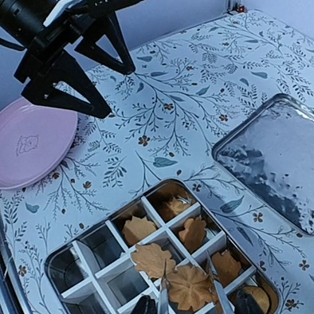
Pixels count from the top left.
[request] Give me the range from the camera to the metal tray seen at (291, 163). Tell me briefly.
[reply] I'd say 0.362 meters.
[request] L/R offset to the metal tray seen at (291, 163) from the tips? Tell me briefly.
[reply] 0.138 meters right to line up with the metal tray seen at (291, 163).
